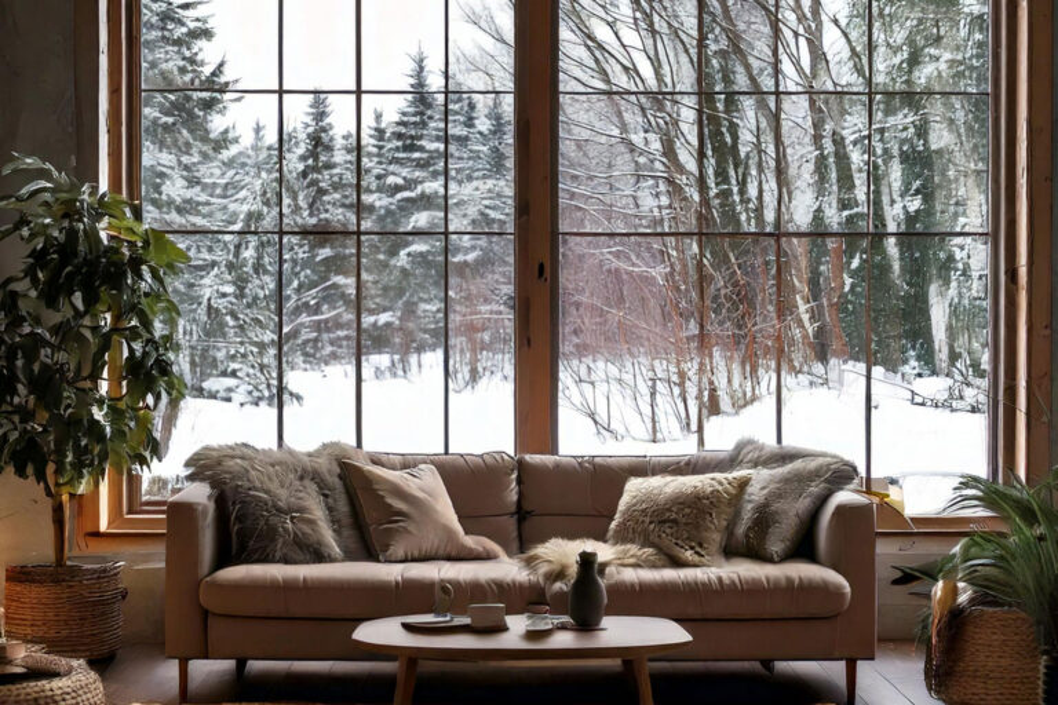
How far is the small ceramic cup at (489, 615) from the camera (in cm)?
356.1
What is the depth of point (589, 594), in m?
3.62
